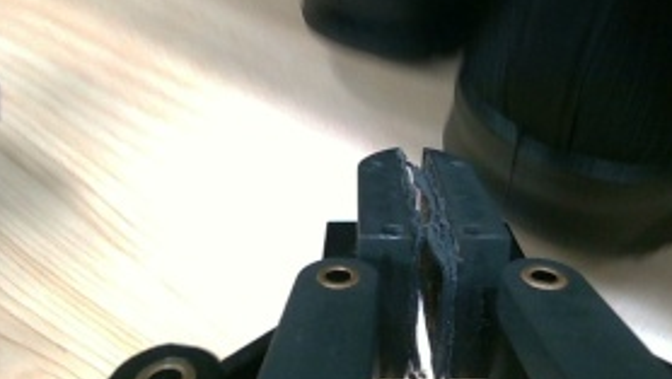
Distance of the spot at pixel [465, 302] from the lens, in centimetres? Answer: 7.7
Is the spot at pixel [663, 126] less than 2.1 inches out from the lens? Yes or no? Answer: no
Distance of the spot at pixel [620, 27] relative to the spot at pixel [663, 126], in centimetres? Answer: 2.8
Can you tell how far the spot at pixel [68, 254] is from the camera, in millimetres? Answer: 229
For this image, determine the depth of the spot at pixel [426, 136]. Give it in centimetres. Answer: 20.8
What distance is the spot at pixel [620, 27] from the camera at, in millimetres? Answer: 109
